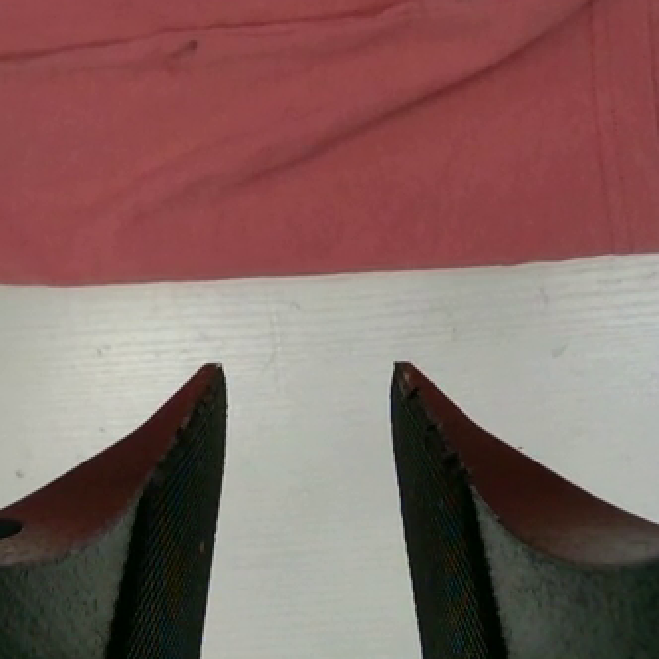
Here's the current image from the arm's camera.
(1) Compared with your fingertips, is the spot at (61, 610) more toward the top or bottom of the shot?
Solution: Bottom.
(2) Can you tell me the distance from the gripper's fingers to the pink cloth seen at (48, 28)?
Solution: Approximately 0.225 metres.
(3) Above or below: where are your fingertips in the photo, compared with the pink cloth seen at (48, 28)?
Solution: Below.
